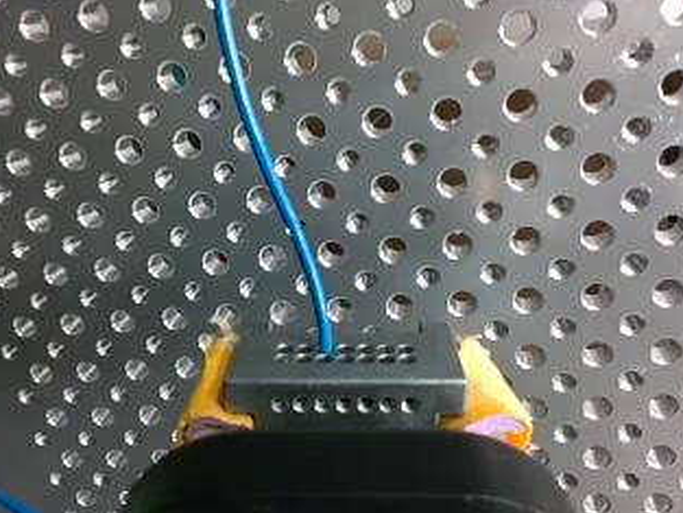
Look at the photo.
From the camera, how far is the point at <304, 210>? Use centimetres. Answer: 20.8 centimetres
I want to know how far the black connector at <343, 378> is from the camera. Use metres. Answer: 0.116 metres
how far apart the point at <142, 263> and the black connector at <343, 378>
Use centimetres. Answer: 13.0 centimetres
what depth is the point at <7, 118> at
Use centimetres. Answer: 21.3 centimetres
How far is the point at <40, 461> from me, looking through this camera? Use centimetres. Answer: 26.8 centimetres
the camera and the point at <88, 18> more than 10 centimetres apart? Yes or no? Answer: Yes
